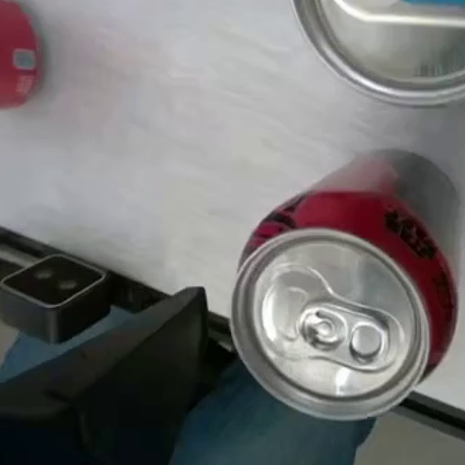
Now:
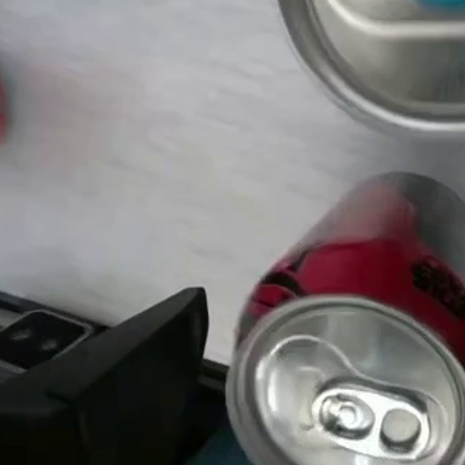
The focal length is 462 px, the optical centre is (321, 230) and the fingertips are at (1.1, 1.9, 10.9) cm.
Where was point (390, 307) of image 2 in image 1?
[364, 241]
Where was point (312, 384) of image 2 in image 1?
[298, 303]
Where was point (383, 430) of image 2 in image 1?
[352, 343]
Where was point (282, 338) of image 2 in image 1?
[277, 262]
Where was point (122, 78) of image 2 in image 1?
[152, 47]
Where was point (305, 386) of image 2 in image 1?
[292, 303]
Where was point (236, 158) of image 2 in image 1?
[250, 127]
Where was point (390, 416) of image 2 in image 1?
[358, 331]
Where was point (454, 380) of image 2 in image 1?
[412, 306]
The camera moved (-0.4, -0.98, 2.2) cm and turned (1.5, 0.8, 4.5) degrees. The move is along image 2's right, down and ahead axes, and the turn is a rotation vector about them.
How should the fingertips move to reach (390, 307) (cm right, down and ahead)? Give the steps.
Same point in image 1: (364, 241)
Lens distortion: small
Corrected for the turn = (364, 241) rotated by (-1.5, -0.8, -4.5) degrees = (359, 250)
Parallax in y = 250 - 307 = -57 px
Pixels from centre = 250 - 230 = 20 px
Depth = (focal length * move down - pixels from centre * move ahead) / parallax = (462 * (-0.98) - 20 * 2.2) / (-57) = (-452.76 - 44) / (-57) = -496.76 / (-57) = 8.7 cm
Right of the camera = (x - centre x) * depth / focal length = (390 - 321) * 8.7 / 462 = 1.3 cm
Down from the camera = (y - centre y) * depth / focal length = (307 - 230) * 8.7 / 462 = 1.4 cm
From the fingertips = (right, down, depth) - fingertips = (1.3, 1.4, 8.7) - (1.1, 1.9, 10.9) = (0.2, -0.5, -2.2) cm
Between the fingers? maybe
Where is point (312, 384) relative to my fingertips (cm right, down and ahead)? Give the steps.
Same point in image 1: (298, 303)
Lens distortion: small
Corrected for the turn = (298, 303) rotated by (-1.5, -0.8, -4.5) degrees = (298, 317)
Parallax in y = 317 - 384 = -67 px
Pixels from centre = 317 - 230 = 87 px
Depth = (focal length * move down - pixels from centre * move ahead) / parallax = (462 * (-0.98) - 87 * 2.2) / (-67) = (-452.76 - 191.4) / (-67) = -644.16 / (-67) = 9.6 cm
Right of the camera = (x - centre x) * depth / focal length = (312 - 321) * 9.6 / 462 = -0.2 cm
Down from the camera = (y - centre y) * depth / focal length = (384 - 230) * 9.6 / 462 = 3.2 cm
From the fingertips = (right, down, depth) - fingertips = (-0.2, 3.2, 9.6) - (1.1, 1.9, 10.9) = (-1.3, 1.3, -1.3) cm
Between the fingers? yes
